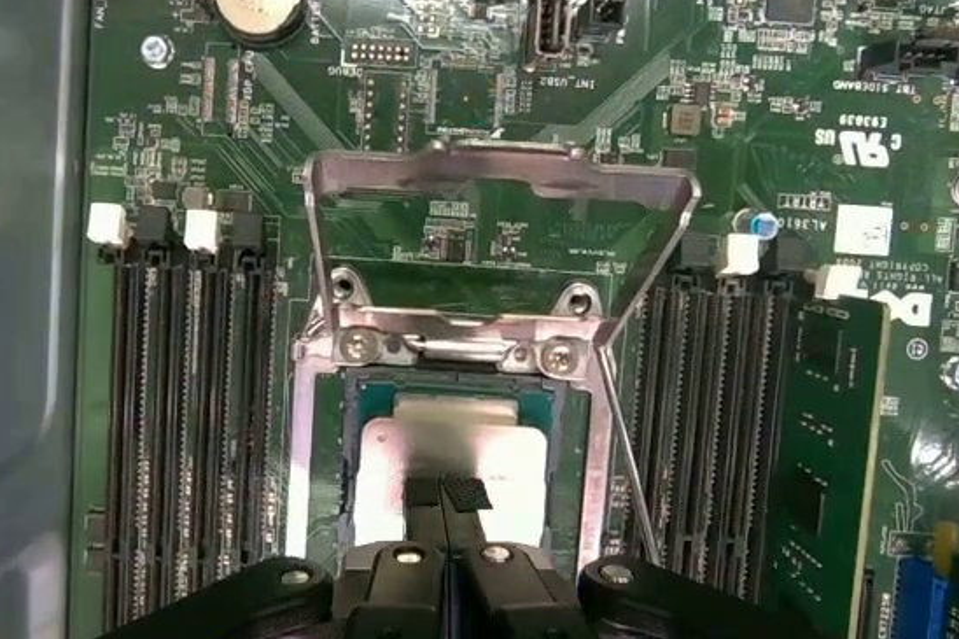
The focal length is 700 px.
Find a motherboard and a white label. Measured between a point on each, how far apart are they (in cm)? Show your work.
Motherboard: at (364, 258), depth: about 16.7 cm
White label: at (863, 228), depth: about 16.6 cm
Gap across the image: about 12.1 cm
Depth gap = 16.7 - 16.6 = 0.1 cm
Straight-line distance = sqrt(gap across the image^2 + depth gap^2) = sqrt(12.1^2 + 0.1^2) = 12.1 cm
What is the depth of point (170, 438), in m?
0.167
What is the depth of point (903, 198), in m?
0.166
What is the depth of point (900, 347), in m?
0.168
